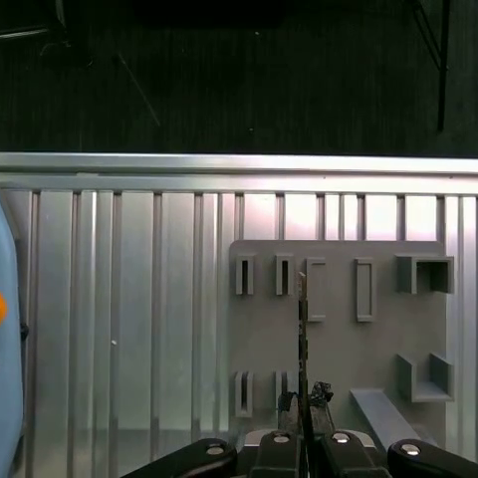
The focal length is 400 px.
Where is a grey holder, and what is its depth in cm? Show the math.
Pixel: (431, 390)
Edge pixels: (398, 379), (452, 377)
Span in the image = √((452 - 398)² + (379 - 377)²) = 54 px
Real span ≈ 4.7 cm
Distance = focal length · real span / span in the image = 400 · 4.7 / 54 = 34.8 cm
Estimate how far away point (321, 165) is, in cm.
38.5
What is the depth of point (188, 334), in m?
0.379
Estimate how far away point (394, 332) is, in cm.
37.6
